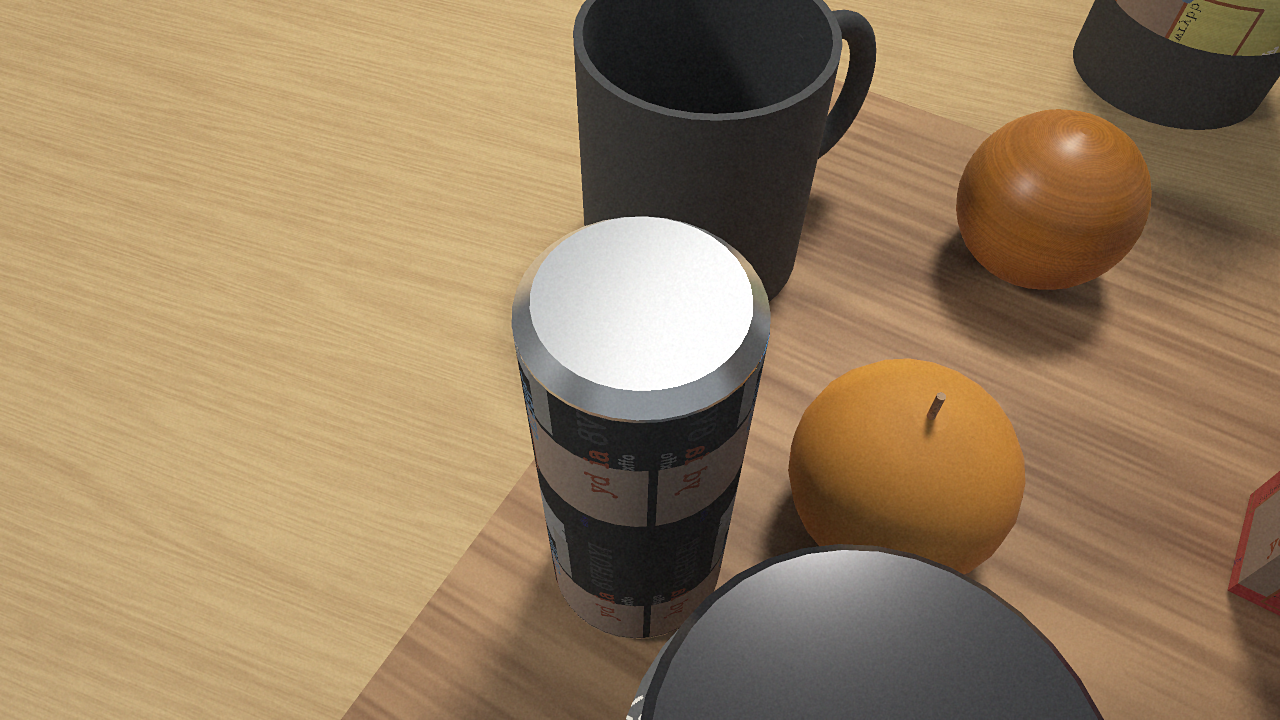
[request] Tell me the distance between the can located at (639, 411) and the spot at pixel (890, 496). Measure in cm.
[reply] about 10.4 centimeters
[request] I need the actual distance from the ball located at (1053, 199) to the mug located at (723, 154), not the on-screen one. Measure in cm.
[reply] about 12.1 centimeters
[request] How much farther from the viewer is the spot at pixel (796, 182) than the can located at (639, 411), in cm?
[reply] about 13.5 centimeters
[request] Could you estimate how far the ball located at (1053, 199) is from the camera, in cm?
[reply] about 31.0 centimeters
[request] Report the depth value at the mug located at (723, 154). Measure in cm.
[reply] about 27.7 centimeters
